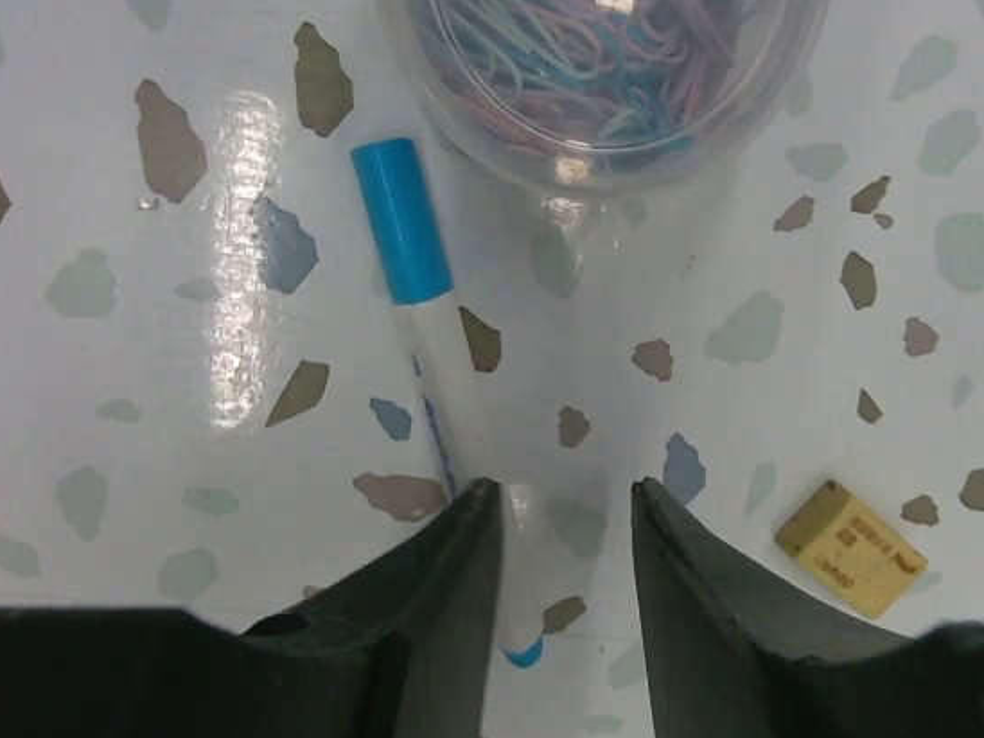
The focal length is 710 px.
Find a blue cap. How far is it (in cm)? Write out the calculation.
Location: (388, 173)
Endpoints: (380, 142), (425, 301)
Size in pixels = √((425 − 380)² + (301 − 142)²) = 165 px
Physical size ≈ 3.1 cm
Depth = focal length × physical size ÷ size in pixels = 710 × 3.1 ÷ 165 = 13.3 cm
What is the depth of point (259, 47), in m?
0.13
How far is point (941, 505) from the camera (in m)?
0.19
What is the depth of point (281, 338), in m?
0.15
